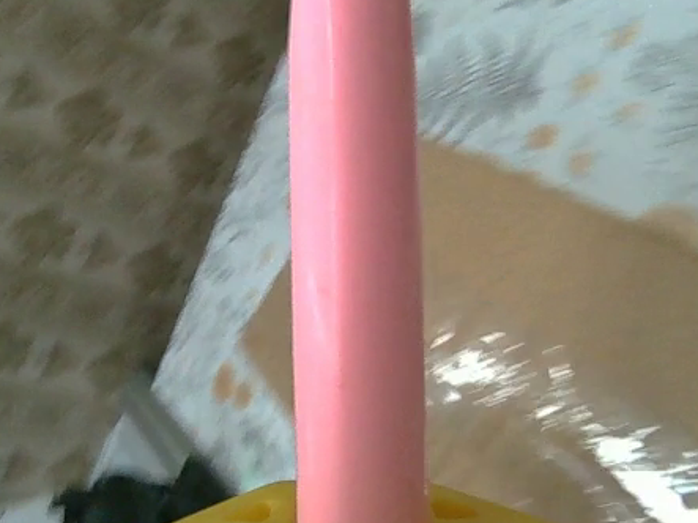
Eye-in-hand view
Tell me the distance from the camera to the spot at pixel <631, 224>. Measure in centimeters. Answer in a sentence.
=> The camera's distance to the spot at pixel <631, 224> comes out to 18.3 cm.
What distance is the spot at pixel <665, 41> from the camera at, in centimeters? Use a full sentence.
=> The distance between the lens and the spot at pixel <665, 41> is 37.2 cm.
How far into the scene is the spot at pixel <660, 172>, counting from the camera, in centimeters? Use a full sentence.
=> The scene depth at the spot at pixel <660, 172> is 35.0 cm.
Camera-to-spot at pixel <597, 481> range, in centimeters? Use a full sentence.
=> The z-distance from the camera to the spot at pixel <597, 481> is 16.4 cm.
Tell me the distance between the spot at pixel <660, 172> and the spot at pixel <468, 407>. Measure in centimeters. Use a full sentence.
=> The Euclidean distance from the spot at pixel <660, 172> to the spot at pixel <468, 407> measures 22.6 cm.
